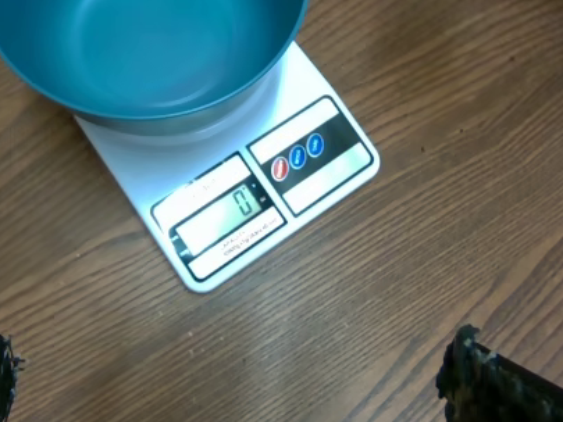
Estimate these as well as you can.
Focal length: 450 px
From the viewpoint of this photo, the spot at (x=470, y=157) is 332 mm away.
The distance between the lens and the spot at (x=278, y=139) is 292 mm.
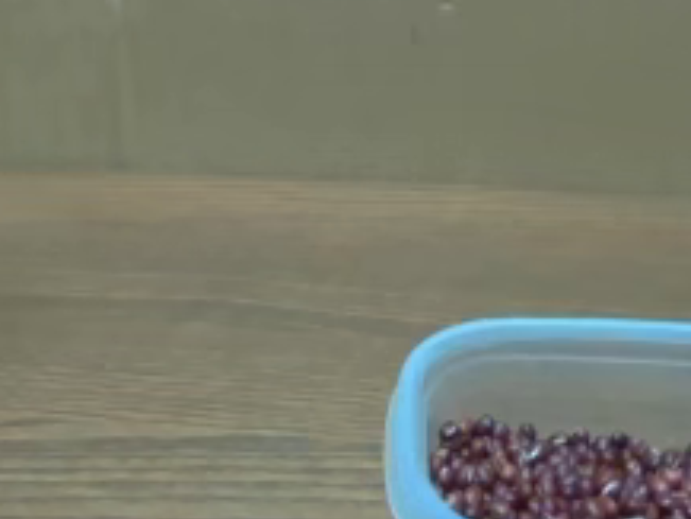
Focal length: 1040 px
From the viewpoint of this photo, the spot at (x=275, y=167) is 634 mm away.
The distance between the lens and the spot at (x=648, y=437) is 357 mm.
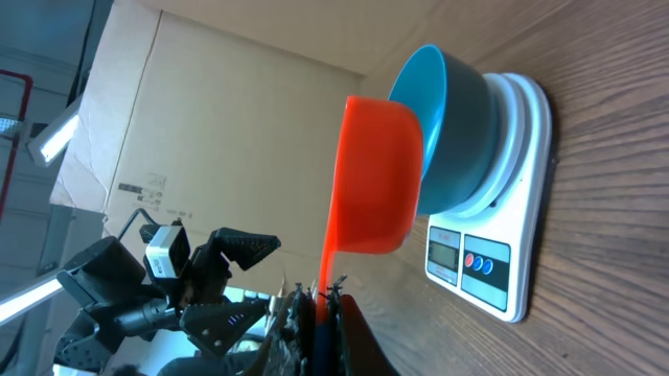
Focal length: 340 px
From the viewpoint of this photo, the spot at (x=217, y=37) is 1009 mm away.
The distance between the lens and the spot at (x=122, y=194) is 1047 mm.
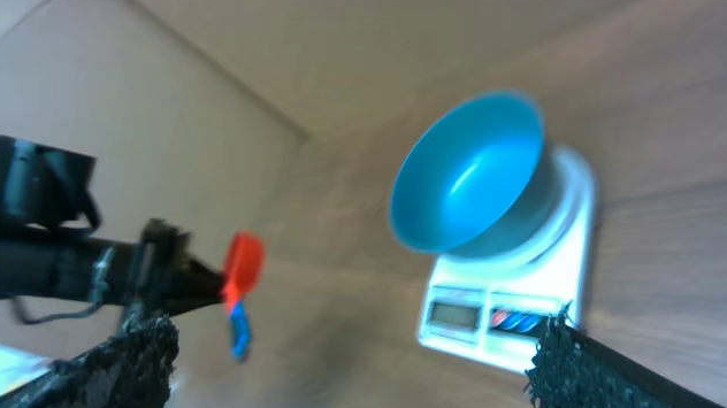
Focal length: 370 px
From the viewpoint of this photo, the spot at (x=540, y=68) is 484 mm away.
The distance between the lens and the spot at (x=446, y=75) is 652 mm.
